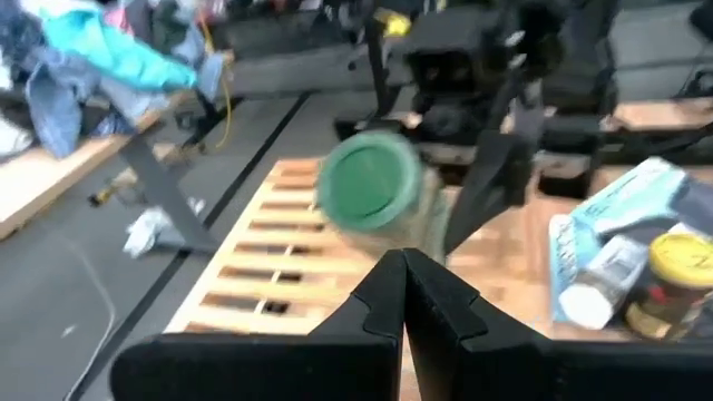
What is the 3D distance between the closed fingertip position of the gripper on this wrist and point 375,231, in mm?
33

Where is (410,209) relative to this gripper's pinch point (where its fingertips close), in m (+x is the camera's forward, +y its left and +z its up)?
(0.030, -0.010, 0.017)

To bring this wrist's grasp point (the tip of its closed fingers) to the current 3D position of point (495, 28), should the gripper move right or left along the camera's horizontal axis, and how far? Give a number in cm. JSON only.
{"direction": "right", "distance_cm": 6.6}

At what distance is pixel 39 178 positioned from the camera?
0.82 meters

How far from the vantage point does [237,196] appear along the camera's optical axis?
2.15m

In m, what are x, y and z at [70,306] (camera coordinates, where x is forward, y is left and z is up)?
(1.711, 1.387, -0.490)

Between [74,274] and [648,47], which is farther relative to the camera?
[648,47]

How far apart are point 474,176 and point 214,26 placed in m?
2.31

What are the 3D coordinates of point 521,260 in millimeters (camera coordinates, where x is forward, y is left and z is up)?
(443, -200, -68)

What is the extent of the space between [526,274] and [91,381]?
1652 millimetres

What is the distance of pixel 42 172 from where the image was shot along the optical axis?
33.07 inches

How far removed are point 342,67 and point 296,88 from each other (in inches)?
19.31

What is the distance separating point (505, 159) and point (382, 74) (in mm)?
2479

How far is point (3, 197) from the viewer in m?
0.78

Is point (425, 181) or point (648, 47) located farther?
point (648, 47)

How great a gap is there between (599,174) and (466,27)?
434mm

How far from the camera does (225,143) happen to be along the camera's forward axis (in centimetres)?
273.4

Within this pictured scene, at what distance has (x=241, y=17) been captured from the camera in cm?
196.7

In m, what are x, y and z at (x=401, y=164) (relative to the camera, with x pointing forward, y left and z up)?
(0.140, -0.016, 0.016)

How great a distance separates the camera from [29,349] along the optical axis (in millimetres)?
1554

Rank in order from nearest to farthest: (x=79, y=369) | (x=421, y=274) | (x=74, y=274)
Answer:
(x=421, y=274) < (x=79, y=369) < (x=74, y=274)

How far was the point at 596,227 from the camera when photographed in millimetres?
439

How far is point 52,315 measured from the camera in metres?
1.69

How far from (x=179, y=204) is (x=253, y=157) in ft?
3.10

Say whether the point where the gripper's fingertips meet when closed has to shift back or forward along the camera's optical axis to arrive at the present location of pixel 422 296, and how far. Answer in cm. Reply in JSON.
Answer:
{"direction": "back", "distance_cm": 3.3}

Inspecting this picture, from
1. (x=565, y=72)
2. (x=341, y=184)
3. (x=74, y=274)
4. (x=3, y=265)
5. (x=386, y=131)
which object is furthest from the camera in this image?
(x=3, y=265)

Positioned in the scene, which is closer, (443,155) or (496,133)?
(496,133)
